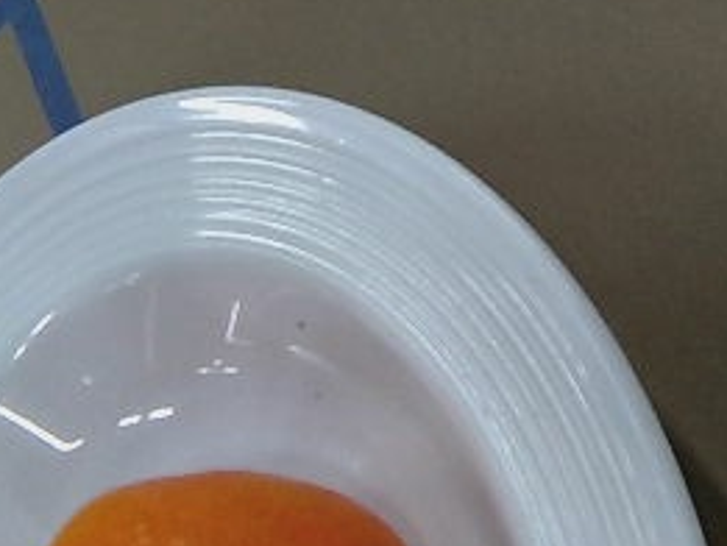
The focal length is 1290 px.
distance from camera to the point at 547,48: 9 inches
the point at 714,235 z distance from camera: 8 inches
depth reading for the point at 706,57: 8 inches
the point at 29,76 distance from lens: 13 inches
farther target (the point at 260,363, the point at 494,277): the point at 260,363
